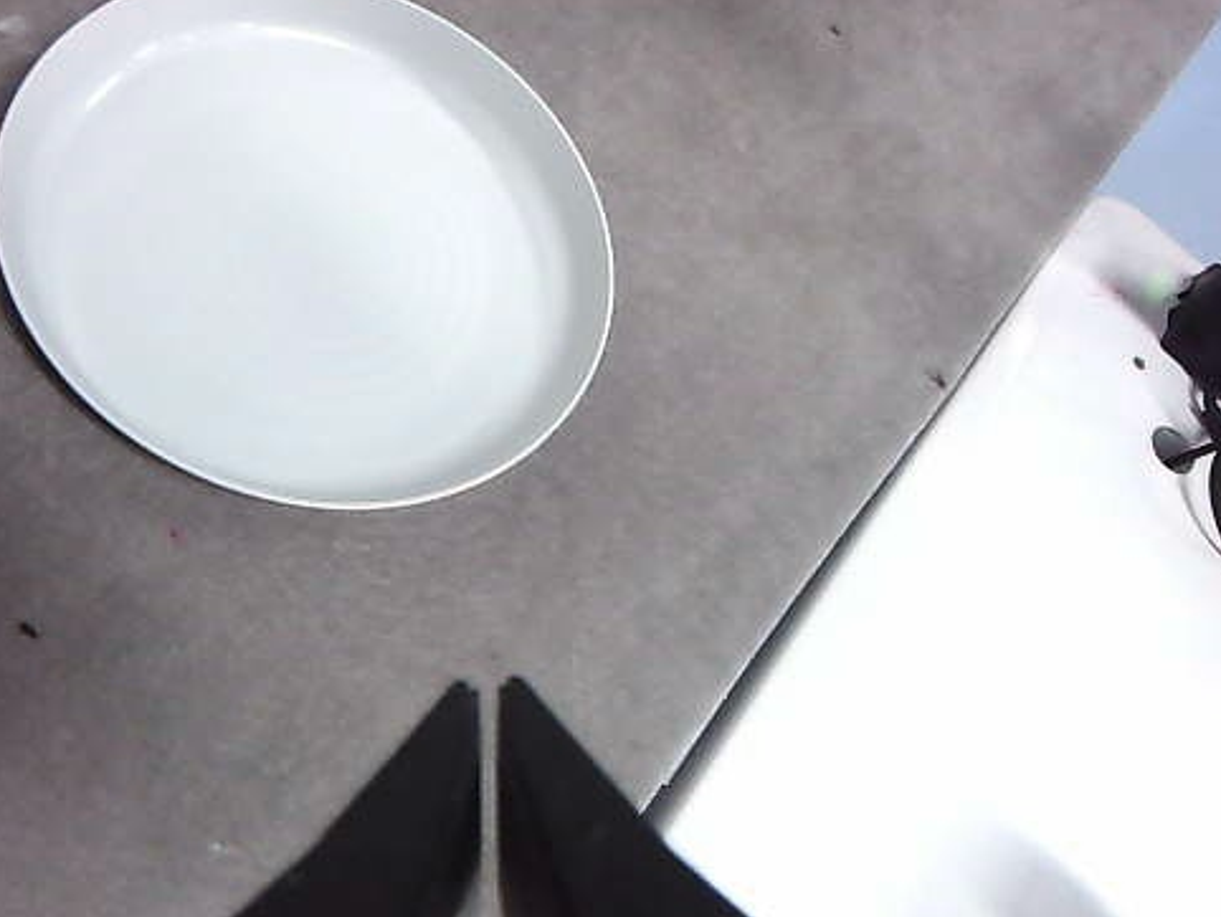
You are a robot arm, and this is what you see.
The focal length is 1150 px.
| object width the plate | 18.8 cm. |
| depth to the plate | 35.8 cm. |
